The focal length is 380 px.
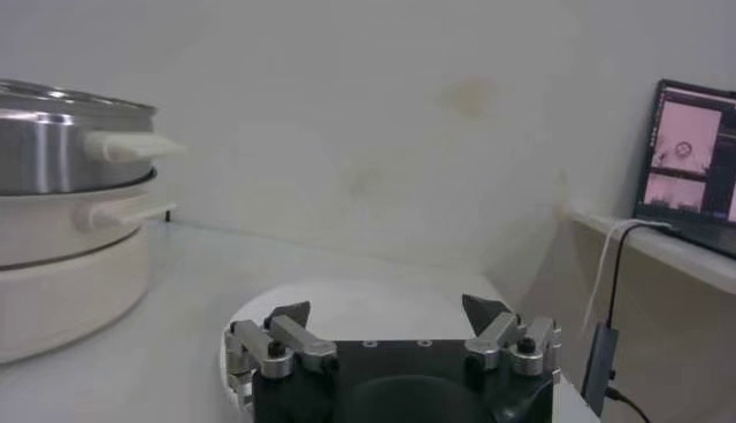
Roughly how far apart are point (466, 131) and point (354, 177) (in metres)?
0.22

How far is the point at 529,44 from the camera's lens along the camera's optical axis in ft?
2.17

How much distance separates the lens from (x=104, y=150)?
0.31m

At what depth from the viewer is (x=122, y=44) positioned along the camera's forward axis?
66.1 centimetres

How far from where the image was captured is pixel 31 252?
30.2cm

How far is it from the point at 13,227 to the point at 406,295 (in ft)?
1.45

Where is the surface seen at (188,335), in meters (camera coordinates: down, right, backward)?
(0.123, -0.194, -0.399)

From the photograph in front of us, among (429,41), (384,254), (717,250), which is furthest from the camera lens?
(384,254)

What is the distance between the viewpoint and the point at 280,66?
656 millimetres

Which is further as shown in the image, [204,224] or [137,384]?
[204,224]

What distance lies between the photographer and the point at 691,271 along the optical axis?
44.6cm

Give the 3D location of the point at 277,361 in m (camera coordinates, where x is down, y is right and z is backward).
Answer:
(0.055, -0.036, -0.145)

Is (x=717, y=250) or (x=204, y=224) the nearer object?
(x=717, y=250)

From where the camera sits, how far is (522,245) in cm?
74.9

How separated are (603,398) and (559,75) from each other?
0.53 meters

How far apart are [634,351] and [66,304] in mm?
888

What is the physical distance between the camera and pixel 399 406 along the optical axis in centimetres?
12.7
